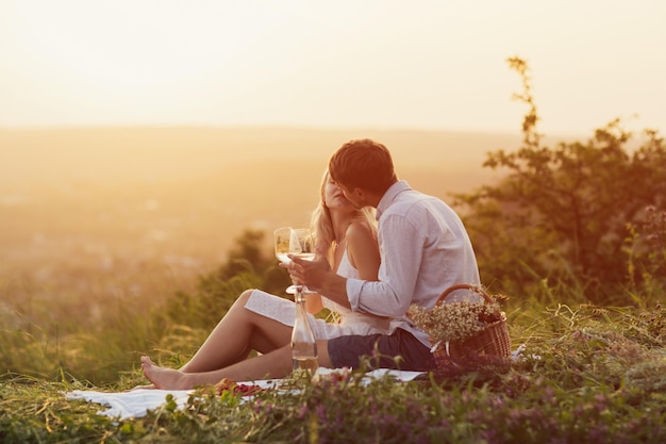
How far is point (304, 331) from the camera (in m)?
3.744
